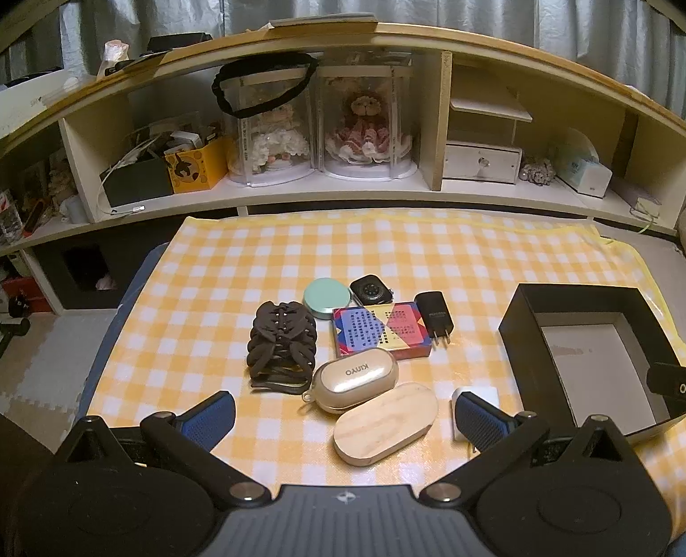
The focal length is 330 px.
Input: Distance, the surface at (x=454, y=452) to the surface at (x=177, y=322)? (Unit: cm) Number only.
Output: 30.1
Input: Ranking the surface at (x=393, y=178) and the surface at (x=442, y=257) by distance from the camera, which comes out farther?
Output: surface at (x=393, y=178)
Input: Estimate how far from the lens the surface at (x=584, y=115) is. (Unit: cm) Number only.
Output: 62.8
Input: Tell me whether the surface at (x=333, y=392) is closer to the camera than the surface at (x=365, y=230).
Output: Yep.
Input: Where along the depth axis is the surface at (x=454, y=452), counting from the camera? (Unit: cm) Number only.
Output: 23.7
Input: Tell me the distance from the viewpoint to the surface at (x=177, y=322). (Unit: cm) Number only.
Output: 32.7
